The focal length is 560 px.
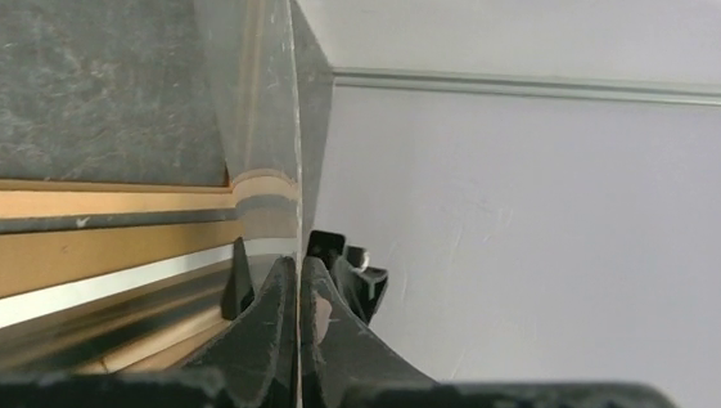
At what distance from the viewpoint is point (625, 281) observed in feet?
2.98

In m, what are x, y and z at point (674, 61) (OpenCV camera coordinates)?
(0.463, -0.212, 0.865)

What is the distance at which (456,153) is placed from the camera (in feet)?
3.23

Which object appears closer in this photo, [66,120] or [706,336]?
[66,120]

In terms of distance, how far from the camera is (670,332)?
0.89 m

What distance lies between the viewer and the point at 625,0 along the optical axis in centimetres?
72.1

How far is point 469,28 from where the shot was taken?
2.718 feet

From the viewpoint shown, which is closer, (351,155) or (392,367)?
(392,367)

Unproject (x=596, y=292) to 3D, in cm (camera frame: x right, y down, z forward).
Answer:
(36.8, 13.9, 91.0)

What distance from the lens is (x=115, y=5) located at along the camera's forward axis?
0.37m

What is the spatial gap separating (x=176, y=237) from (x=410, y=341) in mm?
553

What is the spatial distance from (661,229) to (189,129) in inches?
29.93

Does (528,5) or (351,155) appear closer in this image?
(528,5)

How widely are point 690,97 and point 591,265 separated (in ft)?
1.03

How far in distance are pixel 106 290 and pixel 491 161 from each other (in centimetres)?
72.5

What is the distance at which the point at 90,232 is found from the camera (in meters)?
0.36

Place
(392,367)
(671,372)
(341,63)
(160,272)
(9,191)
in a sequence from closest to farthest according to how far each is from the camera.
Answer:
(392,367), (9,191), (160,272), (671,372), (341,63)

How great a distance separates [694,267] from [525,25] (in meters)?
0.46

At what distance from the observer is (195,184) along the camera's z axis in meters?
0.51

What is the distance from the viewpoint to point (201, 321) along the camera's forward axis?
55.1cm

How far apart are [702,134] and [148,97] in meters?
0.87

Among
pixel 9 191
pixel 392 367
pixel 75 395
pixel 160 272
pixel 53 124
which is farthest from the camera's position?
pixel 160 272

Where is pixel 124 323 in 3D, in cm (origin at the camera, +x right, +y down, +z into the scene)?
(-18.3, 9.3, 41.4)
